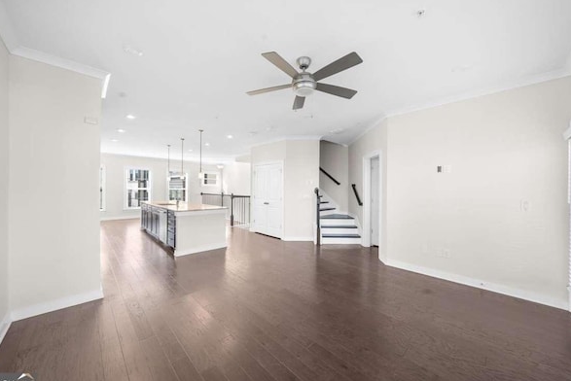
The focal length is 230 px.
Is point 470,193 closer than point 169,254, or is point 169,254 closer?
point 470,193

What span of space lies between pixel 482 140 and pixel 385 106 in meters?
1.45

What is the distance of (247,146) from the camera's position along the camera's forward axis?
7.52 metres

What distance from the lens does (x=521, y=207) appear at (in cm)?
295

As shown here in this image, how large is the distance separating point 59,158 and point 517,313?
5.37 m

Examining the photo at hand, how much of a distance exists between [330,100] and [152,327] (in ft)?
12.2

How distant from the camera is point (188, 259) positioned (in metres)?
4.44

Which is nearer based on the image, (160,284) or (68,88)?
(68,88)

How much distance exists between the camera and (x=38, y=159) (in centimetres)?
239

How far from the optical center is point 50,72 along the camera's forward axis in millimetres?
2438

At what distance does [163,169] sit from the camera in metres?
10.3

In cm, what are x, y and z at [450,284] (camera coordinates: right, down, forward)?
(241, 136, 334)

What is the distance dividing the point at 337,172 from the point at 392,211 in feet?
11.2

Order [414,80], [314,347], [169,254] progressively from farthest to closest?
[169,254]
[414,80]
[314,347]

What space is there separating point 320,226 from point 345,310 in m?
3.43

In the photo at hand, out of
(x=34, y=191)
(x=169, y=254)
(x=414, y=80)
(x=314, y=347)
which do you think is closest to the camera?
(x=314, y=347)

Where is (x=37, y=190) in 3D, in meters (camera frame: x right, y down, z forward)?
(-2.58, -0.01, 2.38)

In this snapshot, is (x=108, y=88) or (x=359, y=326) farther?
(x=108, y=88)

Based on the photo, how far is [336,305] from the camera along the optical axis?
2721mm

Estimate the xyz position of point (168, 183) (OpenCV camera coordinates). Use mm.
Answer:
(-5284, -355, 10354)

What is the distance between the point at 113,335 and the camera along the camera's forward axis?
2.13 metres

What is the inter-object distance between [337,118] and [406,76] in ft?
5.84

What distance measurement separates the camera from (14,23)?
1.94 m
